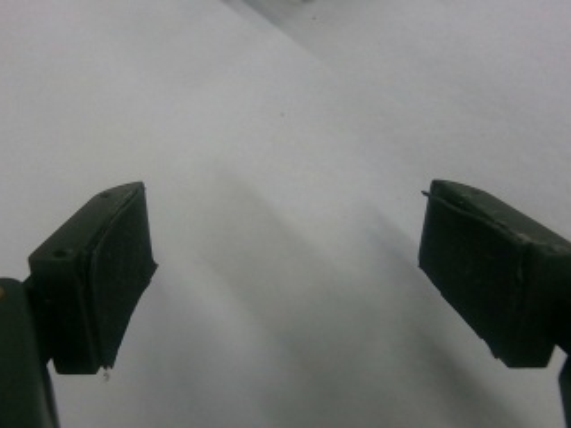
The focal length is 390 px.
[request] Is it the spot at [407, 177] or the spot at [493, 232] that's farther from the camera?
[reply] Out of the spot at [407, 177] and the spot at [493, 232], the one further from the camera is the spot at [407, 177].
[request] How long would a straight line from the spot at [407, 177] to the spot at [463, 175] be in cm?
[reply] Measured point to point, the spot at [407, 177] and the spot at [463, 175] are 1.7 cm apart.
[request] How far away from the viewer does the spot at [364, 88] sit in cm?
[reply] From the viewpoint of this photo, the spot at [364, 88] is 13.8 cm away.
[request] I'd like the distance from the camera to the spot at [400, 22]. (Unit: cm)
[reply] From where the picture was taken, the spot at [400, 22] is about 14.5 cm away.
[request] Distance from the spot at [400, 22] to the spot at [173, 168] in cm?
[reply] Going straight from the spot at [173, 168] to the spot at [400, 22] covers 9.9 cm.
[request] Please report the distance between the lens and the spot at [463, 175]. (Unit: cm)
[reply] The camera is separated from the spot at [463, 175] by 12.6 cm.
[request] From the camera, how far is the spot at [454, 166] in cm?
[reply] The spot at [454, 166] lies at roughly 12.7 cm from the camera.
